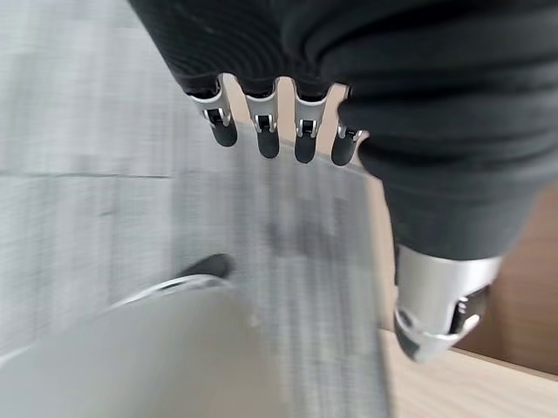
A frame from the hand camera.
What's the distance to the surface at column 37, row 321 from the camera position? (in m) 0.406
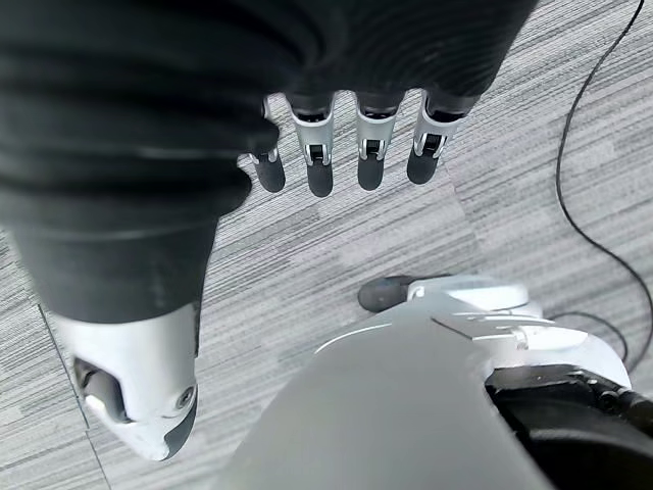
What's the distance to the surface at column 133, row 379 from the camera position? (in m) 0.072
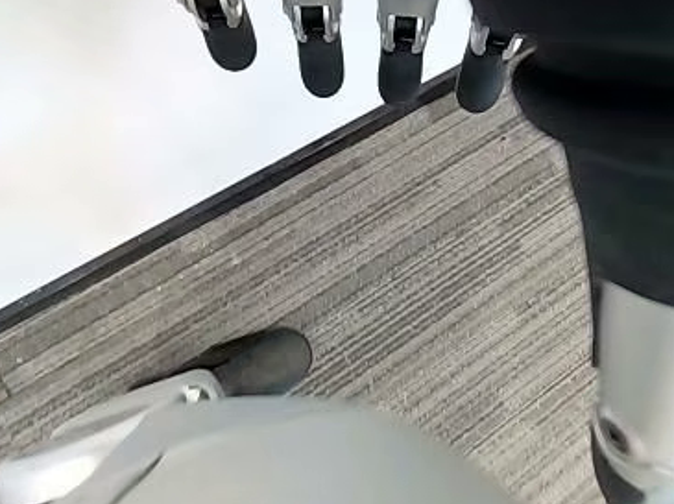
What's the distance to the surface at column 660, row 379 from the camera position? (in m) 0.071
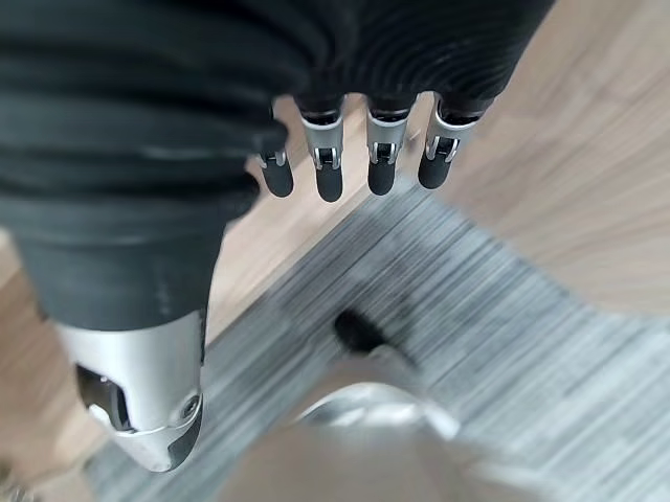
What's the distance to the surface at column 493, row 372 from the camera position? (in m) 0.546
